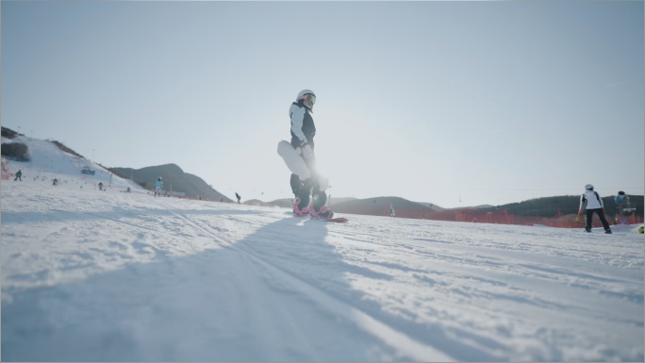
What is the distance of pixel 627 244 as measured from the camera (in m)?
3.25

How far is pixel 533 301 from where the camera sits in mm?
1087

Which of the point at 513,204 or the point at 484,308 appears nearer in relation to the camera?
the point at 484,308

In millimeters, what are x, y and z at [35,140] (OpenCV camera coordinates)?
(-61360, -8867, 54656)

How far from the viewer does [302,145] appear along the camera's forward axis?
6.08 m

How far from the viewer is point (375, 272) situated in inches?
58.0

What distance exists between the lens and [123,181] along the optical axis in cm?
4791

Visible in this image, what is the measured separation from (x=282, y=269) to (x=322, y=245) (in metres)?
0.82

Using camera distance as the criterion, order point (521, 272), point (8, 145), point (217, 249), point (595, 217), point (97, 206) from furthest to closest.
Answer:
1. point (8, 145)
2. point (595, 217)
3. point (97, 206)
4. point (217, 249)
5. point (521, 272)

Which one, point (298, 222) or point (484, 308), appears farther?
point (298, 222)

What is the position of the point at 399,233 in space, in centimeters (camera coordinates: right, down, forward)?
(105, 71, 351)

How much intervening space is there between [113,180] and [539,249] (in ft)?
192

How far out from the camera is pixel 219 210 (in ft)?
20.1

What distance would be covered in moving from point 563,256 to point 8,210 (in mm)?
5022

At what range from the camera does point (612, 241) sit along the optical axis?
366 cm

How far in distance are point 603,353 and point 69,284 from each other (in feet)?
6.09

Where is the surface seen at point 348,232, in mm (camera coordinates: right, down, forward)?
(351, 689, 3459)

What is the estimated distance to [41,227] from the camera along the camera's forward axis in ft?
6.31

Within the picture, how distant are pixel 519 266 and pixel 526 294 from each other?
63 centimetres

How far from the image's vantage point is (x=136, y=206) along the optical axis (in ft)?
15.4

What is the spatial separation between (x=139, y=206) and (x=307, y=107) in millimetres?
4057

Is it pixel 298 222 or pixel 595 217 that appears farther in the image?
pixel 595 217

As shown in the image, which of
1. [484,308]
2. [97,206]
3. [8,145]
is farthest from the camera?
[8,145]
